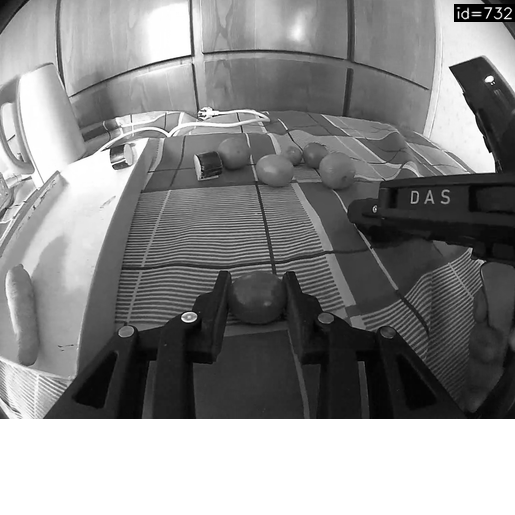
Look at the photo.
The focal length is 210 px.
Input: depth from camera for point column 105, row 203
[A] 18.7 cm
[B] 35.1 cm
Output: A
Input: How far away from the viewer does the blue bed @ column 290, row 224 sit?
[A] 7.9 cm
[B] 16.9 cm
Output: B
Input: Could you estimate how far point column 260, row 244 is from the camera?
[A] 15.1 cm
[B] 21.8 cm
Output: A
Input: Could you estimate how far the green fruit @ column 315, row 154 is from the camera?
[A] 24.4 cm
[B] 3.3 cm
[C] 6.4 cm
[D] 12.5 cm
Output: A
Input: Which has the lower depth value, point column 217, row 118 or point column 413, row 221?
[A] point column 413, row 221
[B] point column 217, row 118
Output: A
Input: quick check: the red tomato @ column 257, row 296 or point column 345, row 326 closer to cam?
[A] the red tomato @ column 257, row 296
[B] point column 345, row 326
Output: B
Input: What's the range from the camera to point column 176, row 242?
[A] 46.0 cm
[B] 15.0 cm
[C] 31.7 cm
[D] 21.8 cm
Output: B
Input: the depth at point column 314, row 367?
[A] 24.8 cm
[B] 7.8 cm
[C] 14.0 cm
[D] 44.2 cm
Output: B
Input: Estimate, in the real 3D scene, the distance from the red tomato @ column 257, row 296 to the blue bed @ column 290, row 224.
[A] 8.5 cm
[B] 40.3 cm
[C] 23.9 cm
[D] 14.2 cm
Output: A
